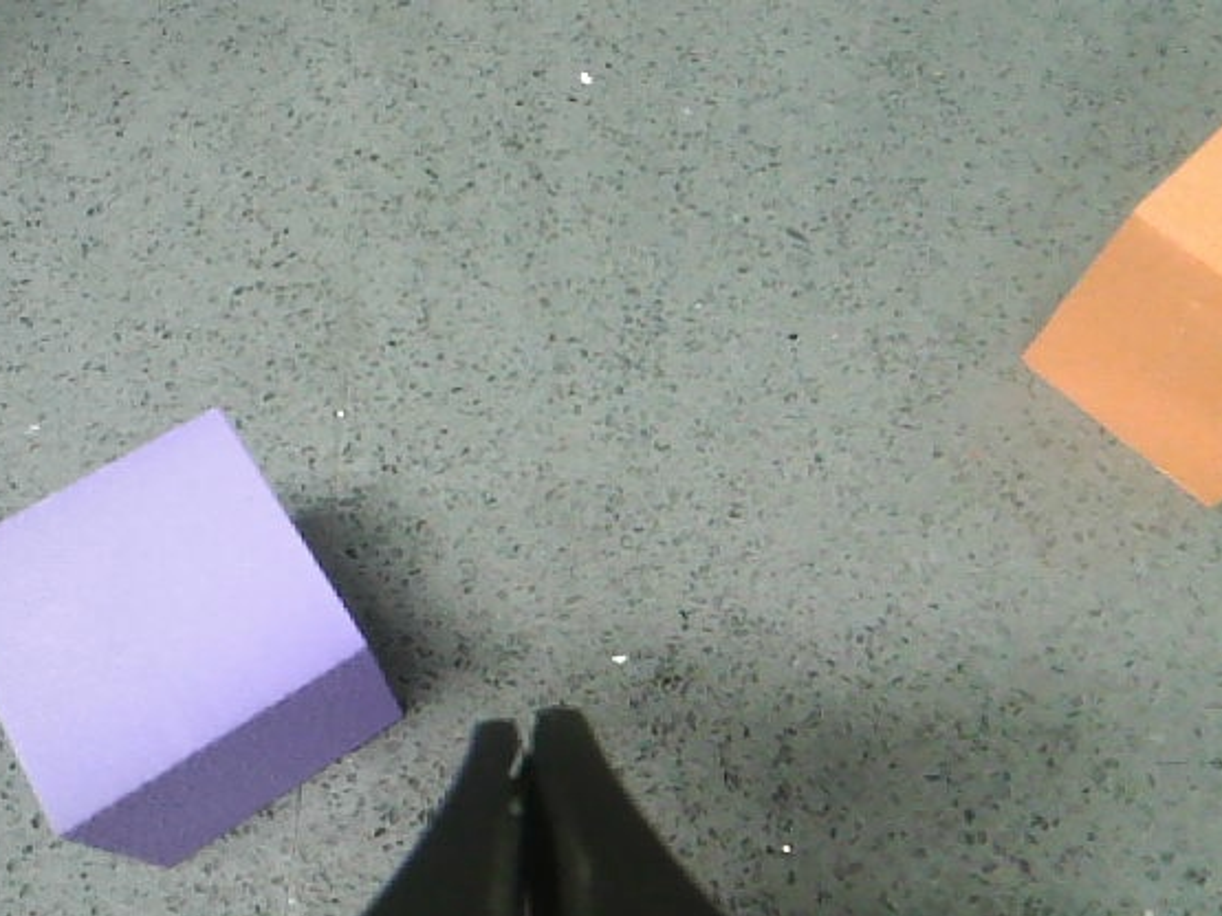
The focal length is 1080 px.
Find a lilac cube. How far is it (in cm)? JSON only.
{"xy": [175, 666], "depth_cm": 19.6}
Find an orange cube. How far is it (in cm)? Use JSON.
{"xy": [1139, 346], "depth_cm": 25.6}
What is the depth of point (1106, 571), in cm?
26.5
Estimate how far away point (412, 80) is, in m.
0.33
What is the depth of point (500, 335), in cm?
29.2
